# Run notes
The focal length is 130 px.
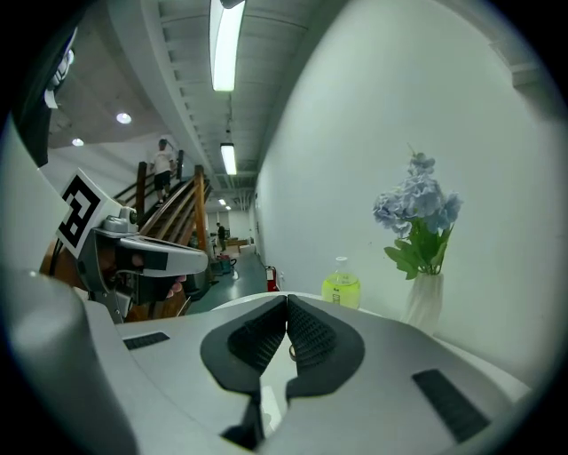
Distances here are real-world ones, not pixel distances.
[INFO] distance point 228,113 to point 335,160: 1.86 m
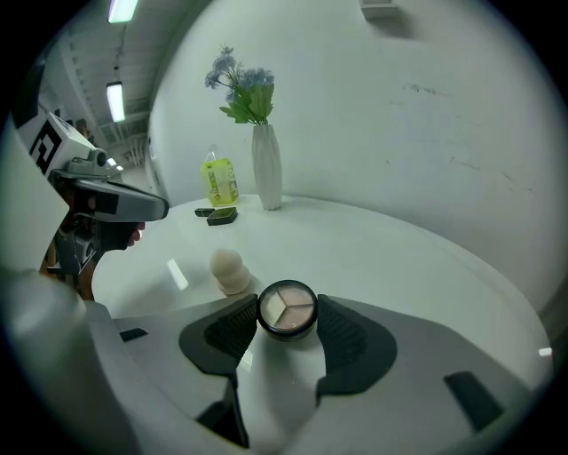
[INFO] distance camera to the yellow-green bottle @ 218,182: 0.38 m
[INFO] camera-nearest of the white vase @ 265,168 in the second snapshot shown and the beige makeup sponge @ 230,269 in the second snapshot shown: the beige makeup sponge
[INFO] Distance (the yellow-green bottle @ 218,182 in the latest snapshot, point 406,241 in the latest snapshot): 0.51 m
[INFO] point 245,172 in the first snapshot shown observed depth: 3.13 m
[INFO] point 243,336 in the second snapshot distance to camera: 0.07 m
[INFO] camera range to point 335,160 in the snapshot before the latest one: 0.54 m
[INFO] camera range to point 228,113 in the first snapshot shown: 1.39 m
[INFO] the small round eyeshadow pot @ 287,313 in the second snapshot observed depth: 0.09 m
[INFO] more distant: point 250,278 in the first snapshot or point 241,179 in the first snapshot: point 241,179 in the first snapshot
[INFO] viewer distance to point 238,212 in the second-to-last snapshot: 4.31 m
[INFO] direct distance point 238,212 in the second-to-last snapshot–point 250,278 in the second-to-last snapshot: 2.42 m
